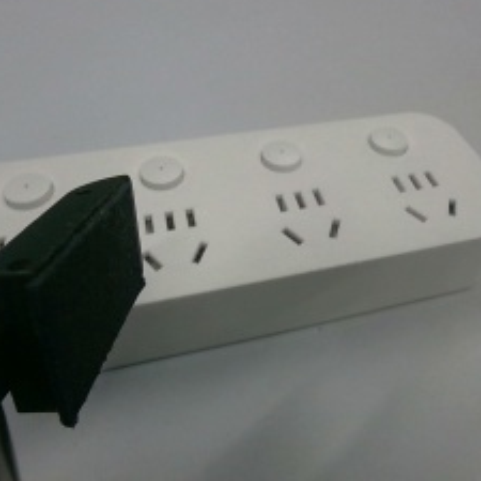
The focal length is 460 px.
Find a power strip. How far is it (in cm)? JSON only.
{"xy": [315, 223], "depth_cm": 14.5}
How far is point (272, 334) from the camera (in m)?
0.15
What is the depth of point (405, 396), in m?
0.14
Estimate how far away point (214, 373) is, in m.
0.14
